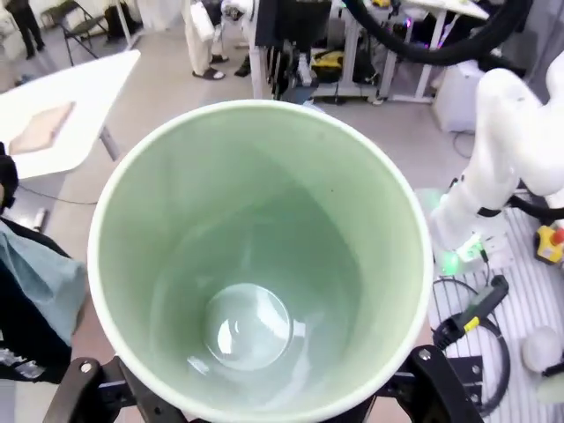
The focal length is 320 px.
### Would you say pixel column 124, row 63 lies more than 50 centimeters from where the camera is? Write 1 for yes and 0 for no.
1

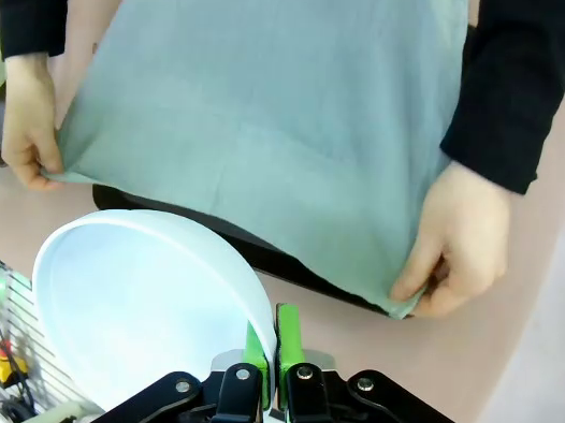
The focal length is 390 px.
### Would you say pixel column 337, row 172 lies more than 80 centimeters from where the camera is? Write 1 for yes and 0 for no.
0

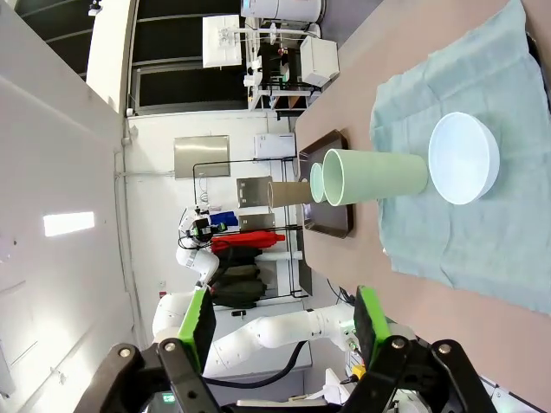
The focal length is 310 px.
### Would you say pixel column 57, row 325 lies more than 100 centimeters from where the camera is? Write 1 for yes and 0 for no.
1

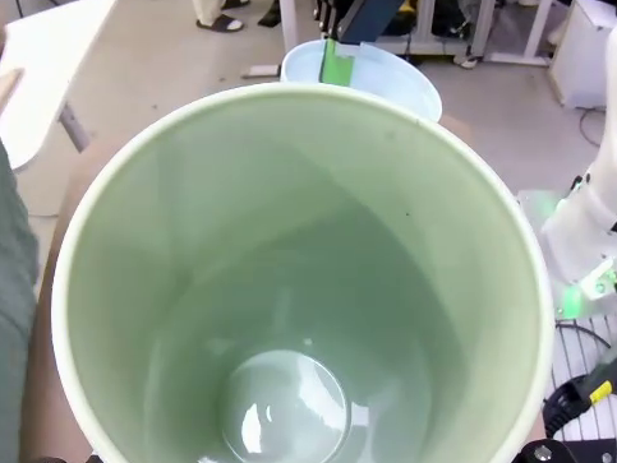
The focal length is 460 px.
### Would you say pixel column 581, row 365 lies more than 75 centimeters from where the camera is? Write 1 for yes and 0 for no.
0

